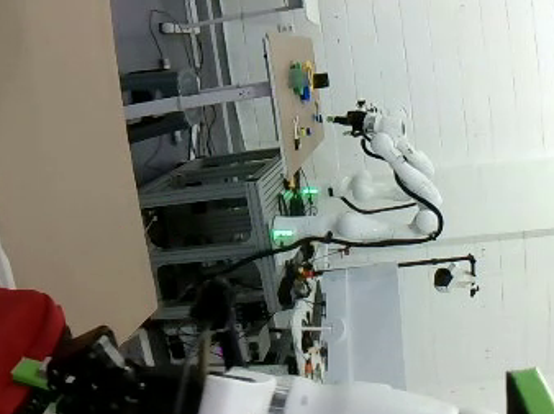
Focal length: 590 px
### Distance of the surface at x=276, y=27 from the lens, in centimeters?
Approximately 426.0 cm

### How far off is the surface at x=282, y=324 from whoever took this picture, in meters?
Approximately 2.819 m

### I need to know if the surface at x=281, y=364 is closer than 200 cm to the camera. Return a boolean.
False

